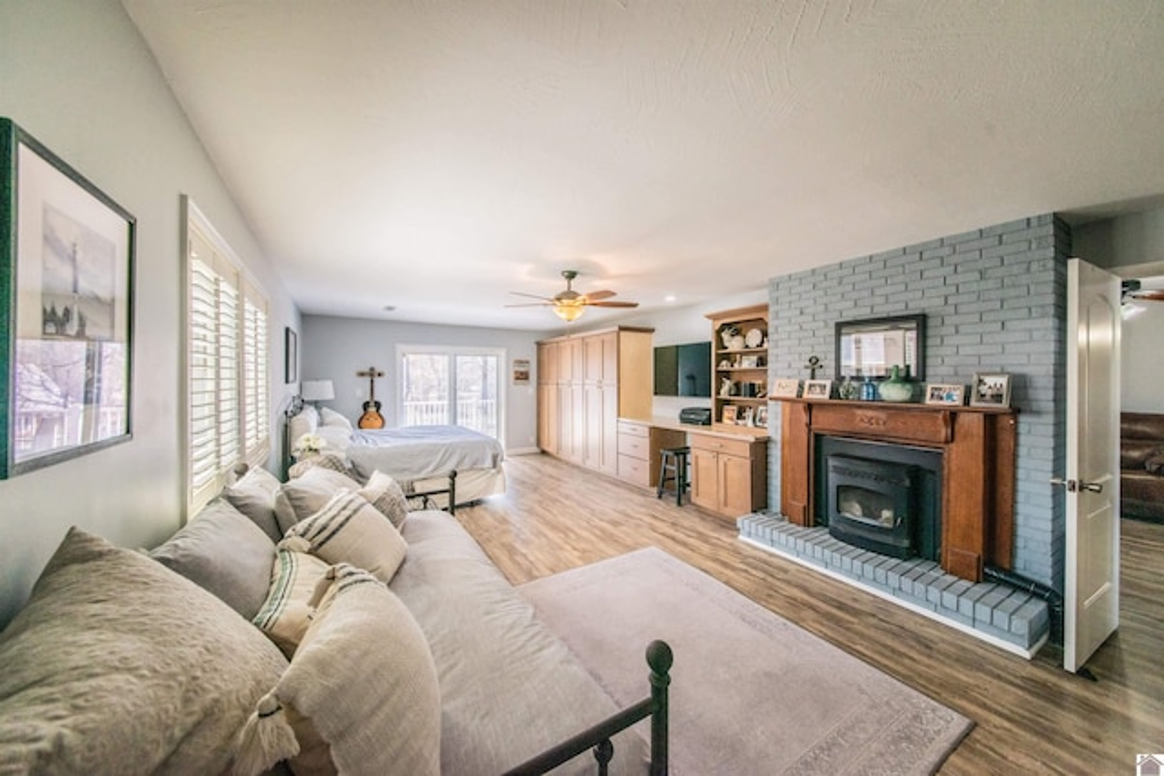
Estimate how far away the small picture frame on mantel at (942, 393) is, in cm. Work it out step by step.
Opposite edges: (925, 393), (965, 395)
Physical size: about 27.0 cm
Apparent size = sqrt((965 - 925)^2 + (395 - 393)^2) = 40 px
Focal length: about 430 px
Distance from the camera = focal length * physical size / apparent size = 430 * 27.0 / 40 = 290.2 cm
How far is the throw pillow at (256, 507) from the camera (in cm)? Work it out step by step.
Opposite edges: (225, 486), (281, 535)
Physical size: about 30.7 cm
Apparent size = sqrt((281 - 225)^2 + (535 - 486)^2) = 74 px
Distance from the camera = focal length * physical size / apparent size = 430 * 30.7 / 74 = 178.4 cm
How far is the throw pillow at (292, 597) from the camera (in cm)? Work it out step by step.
Opposite edges: (309, 554), (272, 641)
Physical size: about 28.3 cm
Apparent size = sqrt((309 - 272)^2 + (641 - 554)^2) = 95 px
Distance from the camera = focal length * physical size / apparent size = 430 * 28.3 / 95 = 128.1 cm
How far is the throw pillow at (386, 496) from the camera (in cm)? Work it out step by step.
Opposite edges: (364, 484), (405, 522)
Physical size: about 32.0 cm
Apparent size = sqrt((405 - 364)^2 + (522 - 484)^2) = 56 px
Distance from the camera = focal length * physical size / apparent size = 430 * 32.0 / 56 = 245.7 cm
